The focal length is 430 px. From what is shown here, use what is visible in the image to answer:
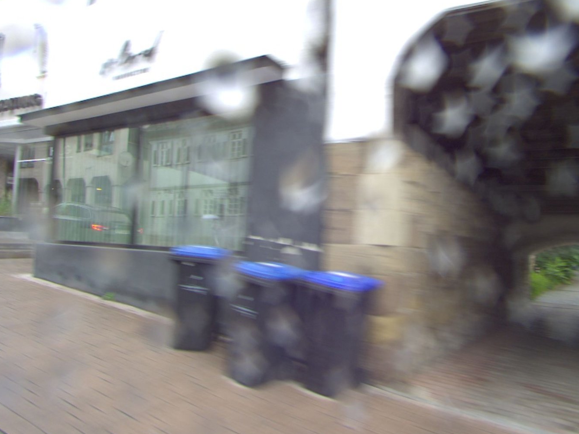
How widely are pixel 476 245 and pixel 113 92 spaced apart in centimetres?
638

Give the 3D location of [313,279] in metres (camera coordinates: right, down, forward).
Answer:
(0.22, 0.54, 3.85)

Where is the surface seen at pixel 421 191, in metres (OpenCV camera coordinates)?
(1.57, -0.30, 4.92)

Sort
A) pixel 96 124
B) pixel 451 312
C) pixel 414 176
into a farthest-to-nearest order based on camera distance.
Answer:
pixel 96 124, pixel 451 312, pixel 414 176

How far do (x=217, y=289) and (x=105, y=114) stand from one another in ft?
12.7

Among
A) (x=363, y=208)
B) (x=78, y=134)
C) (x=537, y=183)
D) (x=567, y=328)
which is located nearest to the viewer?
(x=363, y=208)

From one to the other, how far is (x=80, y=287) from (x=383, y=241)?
5.14 meters

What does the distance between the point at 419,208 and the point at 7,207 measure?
40.5 feet

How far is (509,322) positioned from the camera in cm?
915

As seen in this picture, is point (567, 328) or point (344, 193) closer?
point (344, 193)

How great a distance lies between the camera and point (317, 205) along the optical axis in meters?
4.57

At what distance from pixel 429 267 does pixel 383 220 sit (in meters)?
1.27

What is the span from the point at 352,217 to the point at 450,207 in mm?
2227

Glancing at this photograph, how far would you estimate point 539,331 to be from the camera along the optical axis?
27.4 feet

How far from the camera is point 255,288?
12.5 feet

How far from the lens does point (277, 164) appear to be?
4.95 metres

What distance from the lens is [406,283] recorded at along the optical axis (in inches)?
174

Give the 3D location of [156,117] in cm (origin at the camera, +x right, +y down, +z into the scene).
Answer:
(-184, -134, 634)

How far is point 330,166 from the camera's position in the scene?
182 inches

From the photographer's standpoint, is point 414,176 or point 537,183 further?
point 537,183

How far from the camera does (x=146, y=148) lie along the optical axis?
6.84 m

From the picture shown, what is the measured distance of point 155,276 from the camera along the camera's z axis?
19.8 feet

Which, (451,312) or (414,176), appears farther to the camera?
(451,312)
